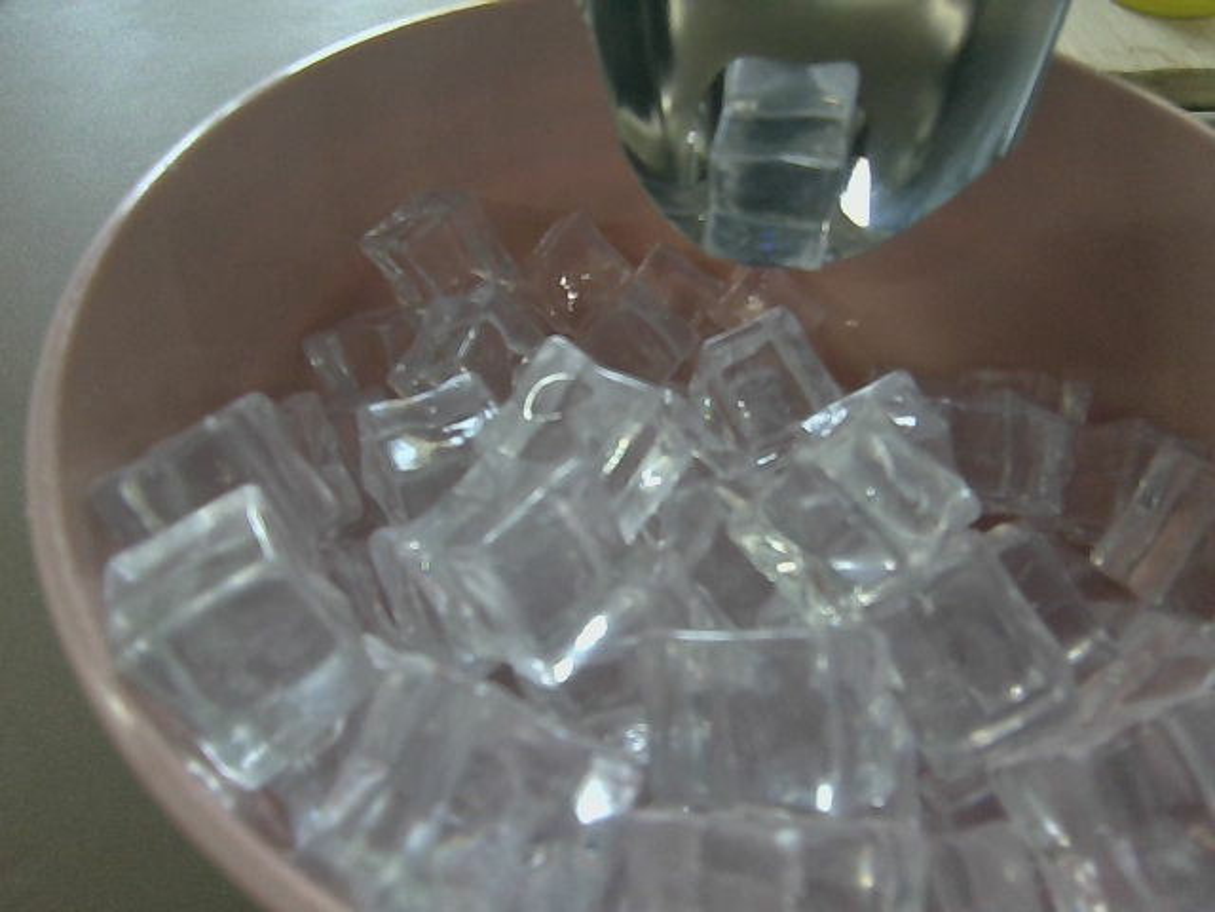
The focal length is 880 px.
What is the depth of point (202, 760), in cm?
9.9
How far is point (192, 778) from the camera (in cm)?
9.4
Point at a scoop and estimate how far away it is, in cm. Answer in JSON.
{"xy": [946, 71], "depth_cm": 14.5}
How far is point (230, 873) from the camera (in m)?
0.088
